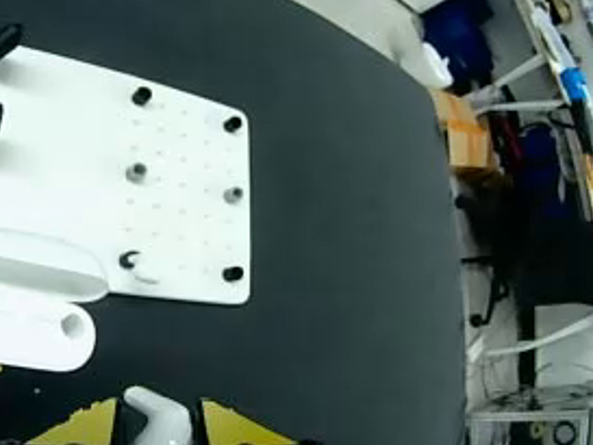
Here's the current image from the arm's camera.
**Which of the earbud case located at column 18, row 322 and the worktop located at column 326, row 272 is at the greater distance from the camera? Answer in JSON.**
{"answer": "worktop"}

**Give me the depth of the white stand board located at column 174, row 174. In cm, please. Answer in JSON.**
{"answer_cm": 31.7}

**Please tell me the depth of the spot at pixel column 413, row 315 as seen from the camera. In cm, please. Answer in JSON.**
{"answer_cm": 50.6}

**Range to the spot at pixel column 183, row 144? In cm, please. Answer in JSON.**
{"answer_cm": 32.8}

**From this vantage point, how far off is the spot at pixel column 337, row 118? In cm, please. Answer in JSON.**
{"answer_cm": 48.7}

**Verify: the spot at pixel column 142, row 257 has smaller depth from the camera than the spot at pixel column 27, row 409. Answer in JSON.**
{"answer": false}

